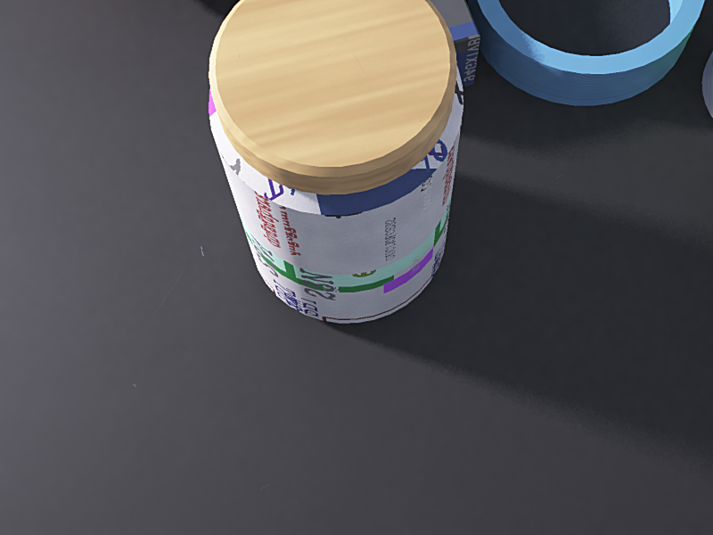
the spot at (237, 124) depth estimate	11.0 inches
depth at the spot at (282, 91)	11.1 inches
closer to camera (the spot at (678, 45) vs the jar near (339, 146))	the jar near (339, 146)
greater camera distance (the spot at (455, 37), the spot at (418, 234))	the spot at (455, 37)
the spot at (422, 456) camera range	14.6 inches
